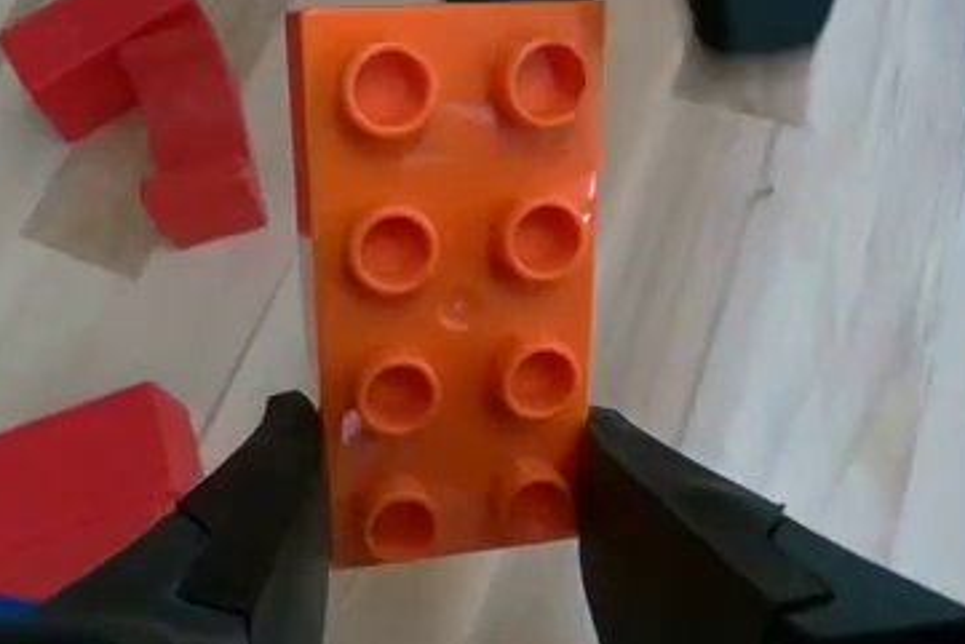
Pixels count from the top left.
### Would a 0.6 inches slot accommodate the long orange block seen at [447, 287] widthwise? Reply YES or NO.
NO

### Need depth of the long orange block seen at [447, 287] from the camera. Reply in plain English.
In camera coordinates, the long orange block seen at [447, 287] has a depth of 9.4 centimetres.

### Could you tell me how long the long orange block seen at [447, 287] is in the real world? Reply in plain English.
The maximum extent of the long orange block seen at [447, 287] is roughly 6.0 centimetres.

